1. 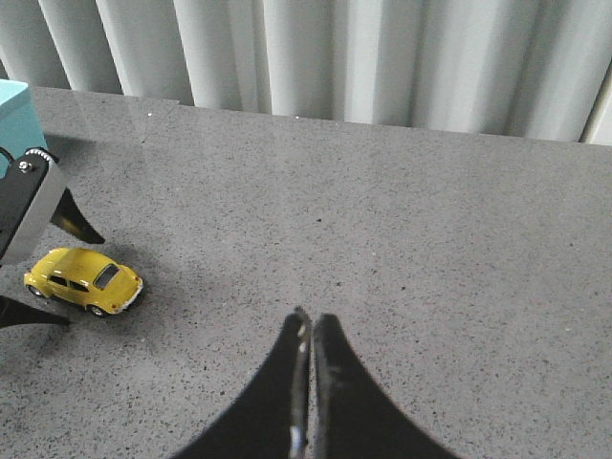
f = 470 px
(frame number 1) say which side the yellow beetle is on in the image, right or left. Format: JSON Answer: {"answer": "left"}
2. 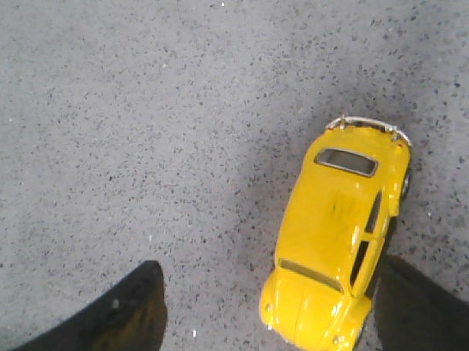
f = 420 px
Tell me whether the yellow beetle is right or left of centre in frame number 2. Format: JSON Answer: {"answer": "right"}
